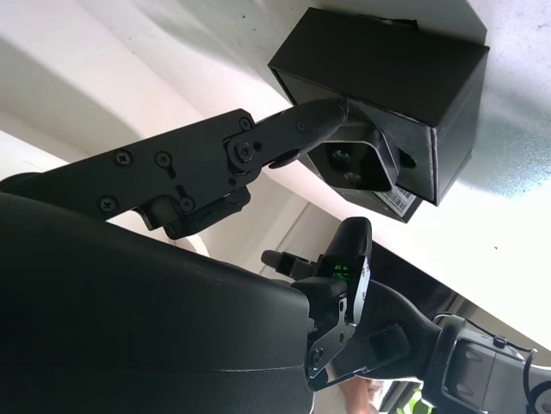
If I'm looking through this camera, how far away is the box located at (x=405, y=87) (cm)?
Approximately 13.2cm.
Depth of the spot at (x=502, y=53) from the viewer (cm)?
Approximately 12.5cm.
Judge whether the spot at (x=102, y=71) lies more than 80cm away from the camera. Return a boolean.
True
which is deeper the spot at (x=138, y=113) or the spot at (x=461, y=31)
The spot at (x=138, y=113).
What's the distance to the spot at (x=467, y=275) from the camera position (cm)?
Approximately 49.5cm.
